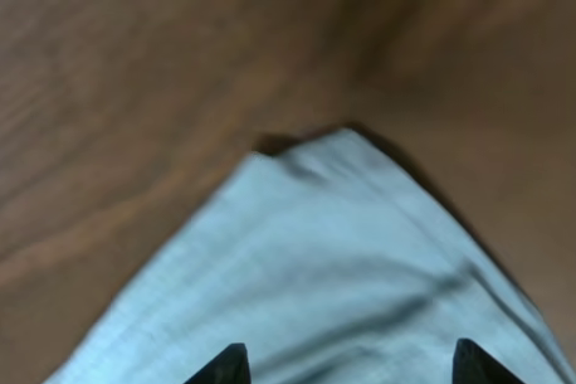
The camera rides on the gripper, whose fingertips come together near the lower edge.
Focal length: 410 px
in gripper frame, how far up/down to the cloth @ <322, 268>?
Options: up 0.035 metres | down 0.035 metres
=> down 0.035 metres
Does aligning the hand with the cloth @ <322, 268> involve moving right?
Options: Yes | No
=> No
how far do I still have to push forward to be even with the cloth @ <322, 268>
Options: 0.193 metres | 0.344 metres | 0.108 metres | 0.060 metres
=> 0.108 metres
